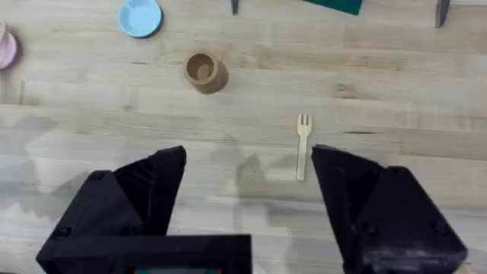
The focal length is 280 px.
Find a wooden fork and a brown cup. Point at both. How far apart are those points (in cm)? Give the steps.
Wooden fork: at (302, 144), depth ≈ 47.1 cm
Brown cup: at (203, 71), depth ≈ 46.8 cm
Gap in the image plane ≈ 20.7 cm
Depth gap = 47.1 - 46.8 = 0.3 cm
Distance = √(gap in the image plane² + depth gap²) = √(20.7² + 0.3²) = 20.7 cm
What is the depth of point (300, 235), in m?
0.46
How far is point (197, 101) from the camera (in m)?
0.49
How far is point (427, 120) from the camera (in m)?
0.47
